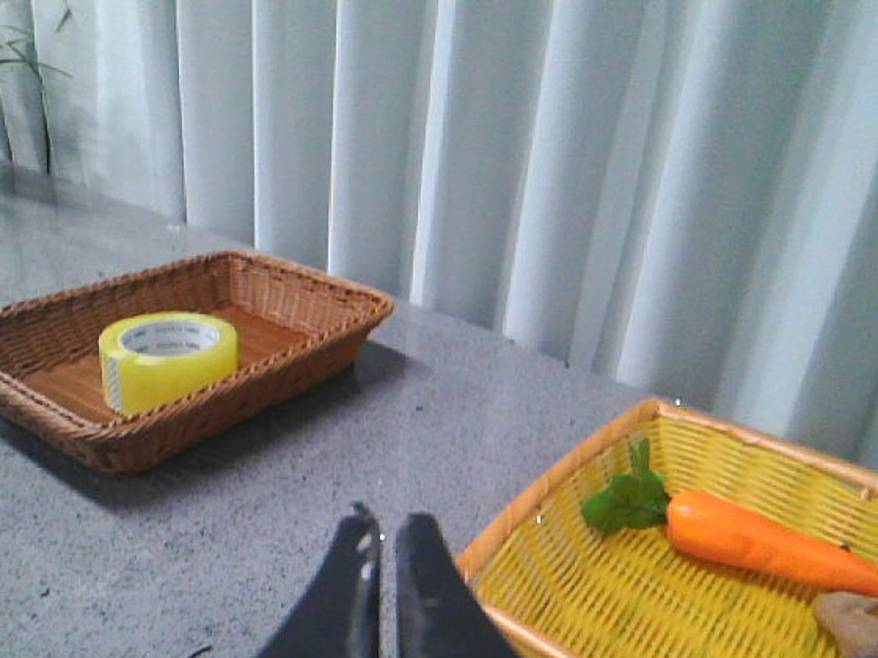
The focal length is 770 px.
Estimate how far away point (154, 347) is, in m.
0.664
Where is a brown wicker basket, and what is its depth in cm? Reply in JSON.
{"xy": [303, 321], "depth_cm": 78.8}
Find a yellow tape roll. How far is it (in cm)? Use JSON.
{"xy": [149, 365], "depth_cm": 59.5}
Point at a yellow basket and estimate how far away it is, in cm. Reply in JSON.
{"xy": [691, 655], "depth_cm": 43.4}
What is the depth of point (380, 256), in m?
0.967
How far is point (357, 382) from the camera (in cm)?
72.3
